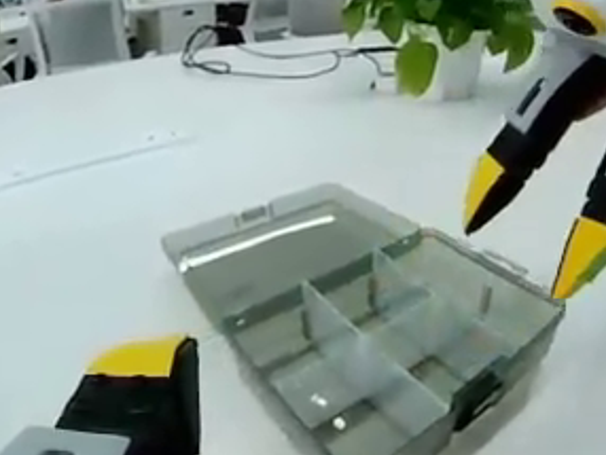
foreground pick, pixel 107,409 vs pixel 291,392:
Pixel 107,409.
pixel 477,428 distance from pixel 456,102:
60.0 centimeters.
camera depth of pixel 77,352:
27.0 centimeters.
pixel 477,428 depth:
21.5 centimeters.
pixel 456,102 depth (from camera):
69.3 centimeters.
pixel 467,242 camera depth:
36.4 centimeters.
